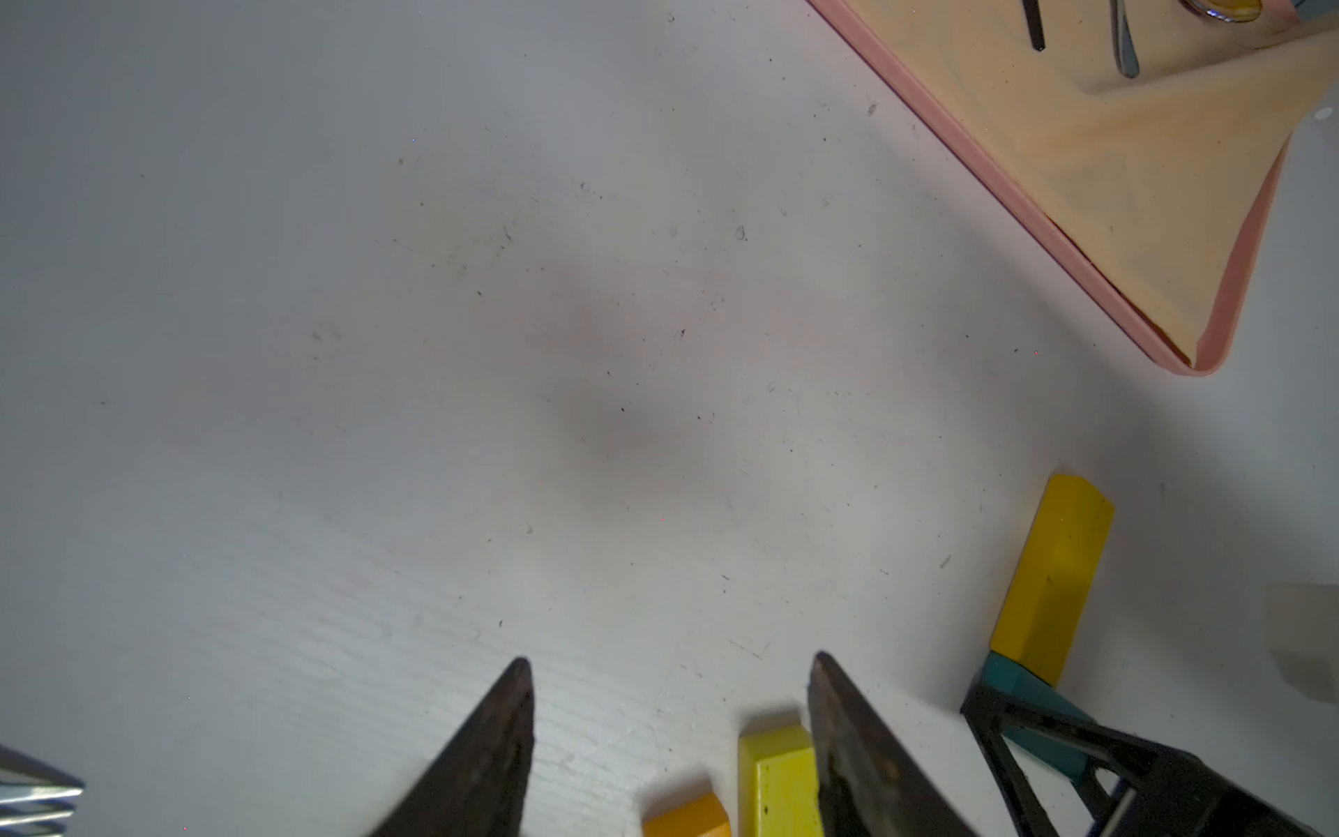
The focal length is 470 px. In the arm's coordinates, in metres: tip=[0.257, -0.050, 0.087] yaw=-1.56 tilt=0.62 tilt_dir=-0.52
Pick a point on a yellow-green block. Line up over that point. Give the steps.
Yellow-green block: at (1067, 538)
Going straight down, the gripper lands at: (594, 574)
Gap right in the picture ≈ 0.223 m
Gap up in the picture ≈ 0.000 m
Picture right, in the arm's axes = (cos(yaw), sin(yaw)) = (cos(-1.56), sin(-1.56)) = (0.011, -1.000)
Picture up, in the arm's axes = (-sin(yaw), cos(yaw)) = (1.000, 0.011)
Move = gap right × picture right + gap up × picture up = 0.223 × (0.011, -1.000) + 0.000 × (1.000, 0.011) = (0.002, -0.223) m
New position = tip + move = (0.257, -0.050) + (0.002, -0.223) = (0.259, -0.273) m
Length of the move = √(0.002² + (-0.223)²) = 0.223 m
Lined up to begin with (within 0.02 m)? 0.223 ≥ 0.02, so no
